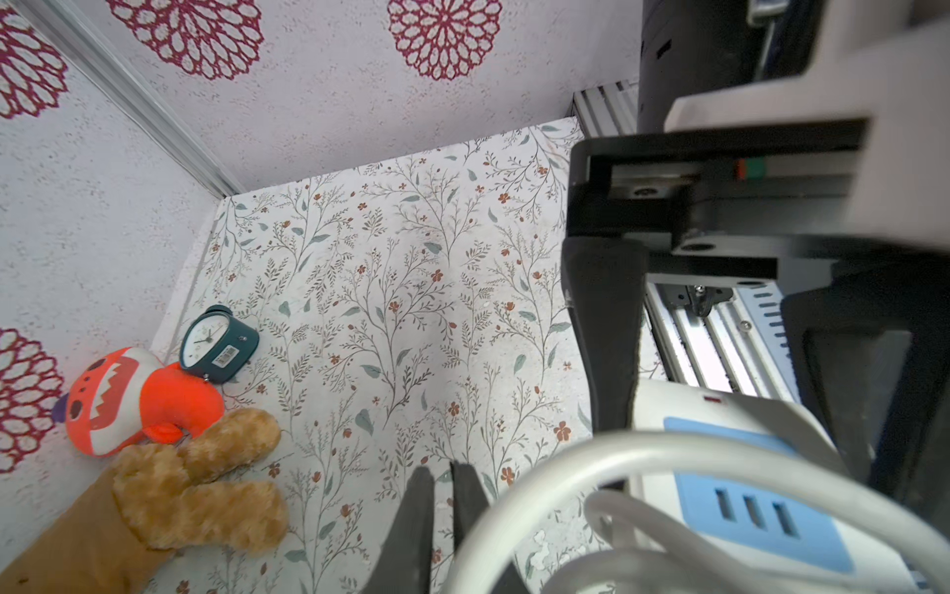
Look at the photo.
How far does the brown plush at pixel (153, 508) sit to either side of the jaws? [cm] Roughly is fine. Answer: 29 centimeters left
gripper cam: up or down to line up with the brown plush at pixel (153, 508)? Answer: down
